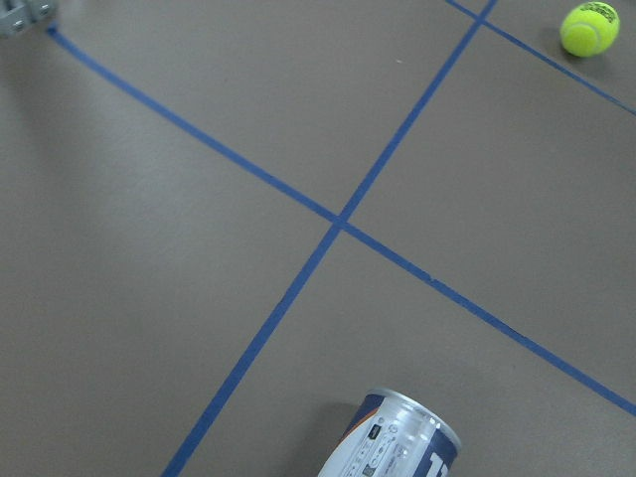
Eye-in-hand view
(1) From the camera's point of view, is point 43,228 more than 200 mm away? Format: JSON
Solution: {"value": true}
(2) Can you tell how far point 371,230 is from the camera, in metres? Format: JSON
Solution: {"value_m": 0.434}
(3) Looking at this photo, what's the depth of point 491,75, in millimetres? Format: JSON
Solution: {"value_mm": 568}
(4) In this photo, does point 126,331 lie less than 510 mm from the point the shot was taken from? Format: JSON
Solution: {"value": true}
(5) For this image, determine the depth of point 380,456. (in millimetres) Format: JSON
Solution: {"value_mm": 288}
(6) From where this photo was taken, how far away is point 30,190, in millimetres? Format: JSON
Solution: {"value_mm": 394}
